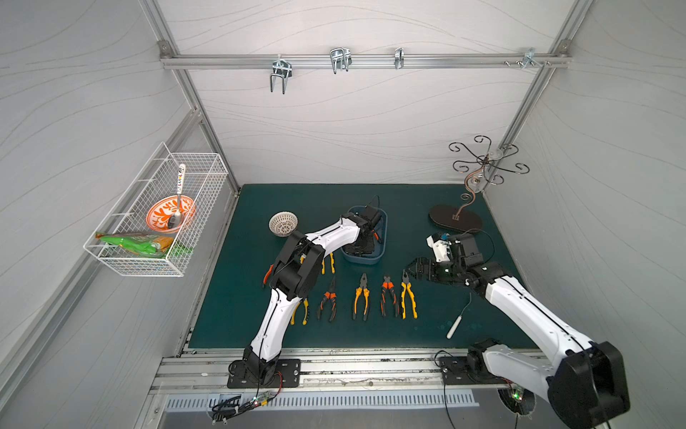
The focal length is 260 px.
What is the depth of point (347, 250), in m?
0.917
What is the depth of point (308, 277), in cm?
56.6
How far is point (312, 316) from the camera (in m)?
0.854
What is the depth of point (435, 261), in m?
0.748
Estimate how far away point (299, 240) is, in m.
0.593
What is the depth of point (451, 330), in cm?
81.7
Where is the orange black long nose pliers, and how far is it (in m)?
(328, 295), 0.885 m
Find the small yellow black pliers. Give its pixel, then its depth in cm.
(406, 285), 91.4 cm
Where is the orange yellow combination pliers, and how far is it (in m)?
(363, 287), 0.909 m
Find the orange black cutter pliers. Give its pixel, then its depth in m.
(387, 285), 0.912 m
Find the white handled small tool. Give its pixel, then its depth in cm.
(459, 318), 84.0 cm
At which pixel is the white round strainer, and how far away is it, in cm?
(283, 223), 108.2 cm
